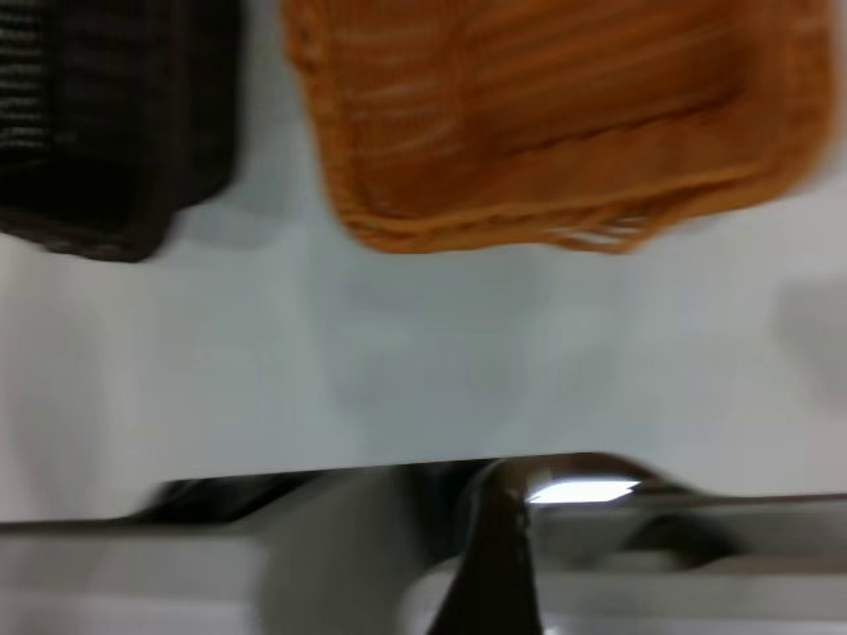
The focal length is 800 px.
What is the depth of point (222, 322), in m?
0.529
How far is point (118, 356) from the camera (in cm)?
58.5
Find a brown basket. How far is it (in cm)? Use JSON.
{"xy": [575, 125], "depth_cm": 38.3}
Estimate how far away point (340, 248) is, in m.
0.467
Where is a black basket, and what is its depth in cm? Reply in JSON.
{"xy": [119, 118], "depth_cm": 51.6}
